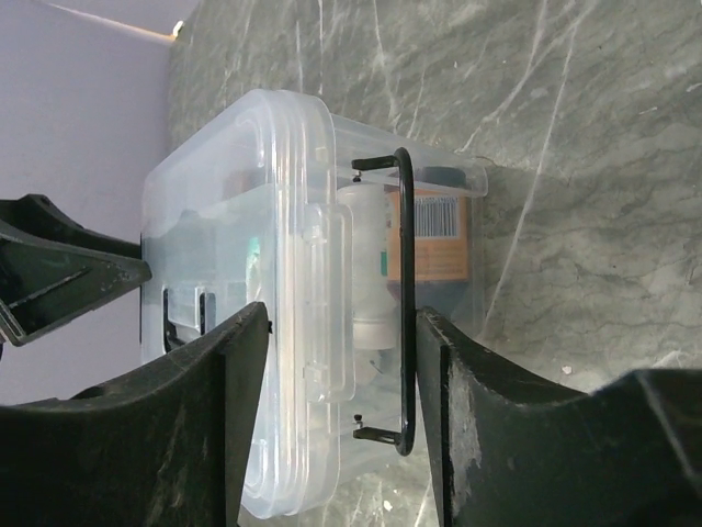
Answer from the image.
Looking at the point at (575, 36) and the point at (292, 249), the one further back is the point at (575, 36).
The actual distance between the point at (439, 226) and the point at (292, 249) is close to 9.6 cm.
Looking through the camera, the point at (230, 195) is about 18.3 cm away.
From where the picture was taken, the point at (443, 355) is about 10.3 cm away.
